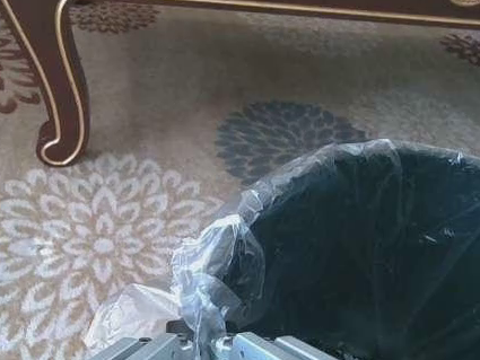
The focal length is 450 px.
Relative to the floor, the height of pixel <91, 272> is 0.0 in.
